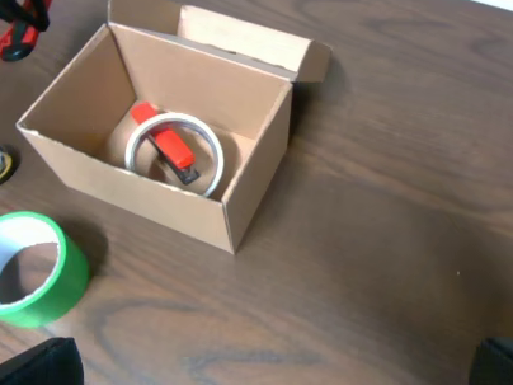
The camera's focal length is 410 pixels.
[request] depth from camera for the green roll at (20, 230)
(a) 37 centimetres
(b) 21 centimetres
(c) 64 centimetres
(d) 112 centimetres
[reply] a
[request] What is the two-direction offset between the gripper axis and the box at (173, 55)?
(a) 10 centimetres to the left / 5 centimetres up
(b) 10 centimetres to the right / 5 centimetres down
(c) 10 centimetres to the right / 5 centimetres up
(d) 10 centimetres to the left / 5 centimetres down
[reply] a
[request] Along the gripper's pointing direction, how far is the fingertip plane from the box?
(a) 19 centimetres
(b) 35 centimetres
[reply] b
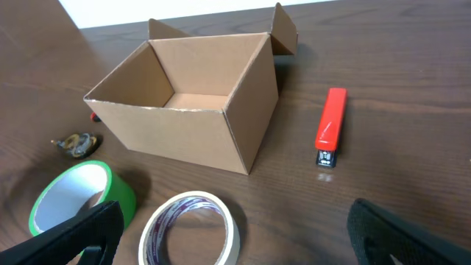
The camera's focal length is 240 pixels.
[request] depth from camera for the box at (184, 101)
(a) 67 centimetres
(b) 24 centimetres
(c) 40 centimetres
(d) 112 centimetres
[reply] c
[request] Along the gripper's pointing direction, how far is the fingertip plane from the green roll?
(a) 30 centimetres
(b) 17 centimetres
[reply] b
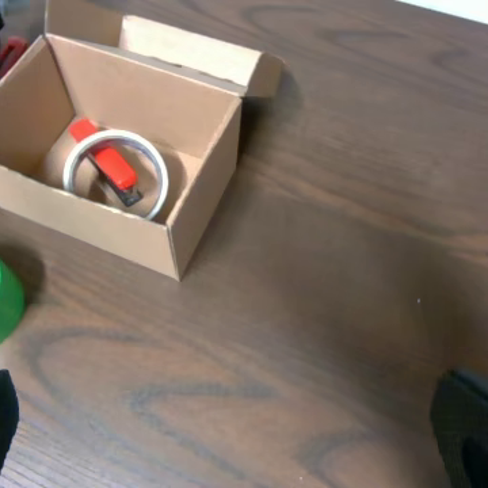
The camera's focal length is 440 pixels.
[request] depth from camera for the box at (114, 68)
(a) 75 centimetres
(b) 20 centimetres
(c) 39 centimetres
[reply] c
